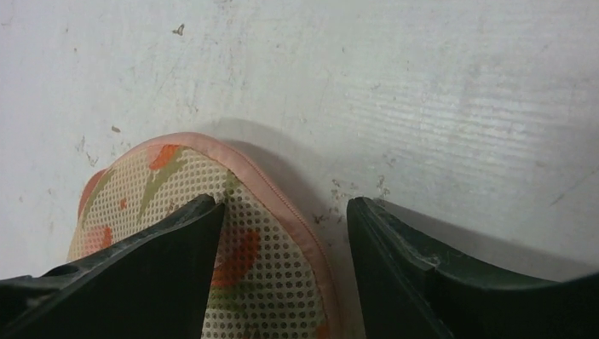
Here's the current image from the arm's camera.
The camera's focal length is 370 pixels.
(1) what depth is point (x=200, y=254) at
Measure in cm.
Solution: Approximately 12.0 centimetres.
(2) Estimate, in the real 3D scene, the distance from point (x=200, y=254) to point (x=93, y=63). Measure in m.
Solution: Approximately 0.237 metres.
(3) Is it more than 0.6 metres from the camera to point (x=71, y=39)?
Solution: No.
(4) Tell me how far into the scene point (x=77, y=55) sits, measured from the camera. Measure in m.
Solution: Approximately 0.298 metres.
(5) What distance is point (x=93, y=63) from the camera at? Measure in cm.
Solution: Approximately 28.3 centimetres.
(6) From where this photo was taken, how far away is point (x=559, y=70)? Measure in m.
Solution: Approximately 0.116 metres.
